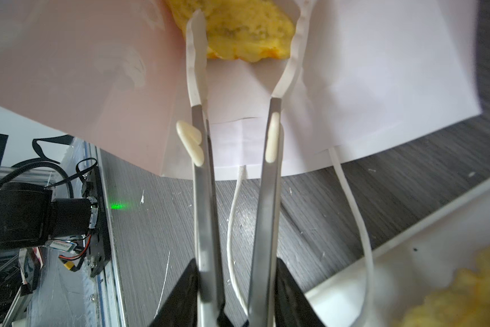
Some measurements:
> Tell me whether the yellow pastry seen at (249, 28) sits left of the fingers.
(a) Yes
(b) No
(b) No
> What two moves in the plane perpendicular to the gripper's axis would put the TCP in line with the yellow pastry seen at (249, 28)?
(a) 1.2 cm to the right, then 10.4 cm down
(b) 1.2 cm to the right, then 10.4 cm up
(b) 1.2 cm to the right, then 10.4 cm up
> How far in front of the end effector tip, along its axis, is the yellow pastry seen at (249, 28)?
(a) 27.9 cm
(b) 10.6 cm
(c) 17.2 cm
(b) 10.6 cm
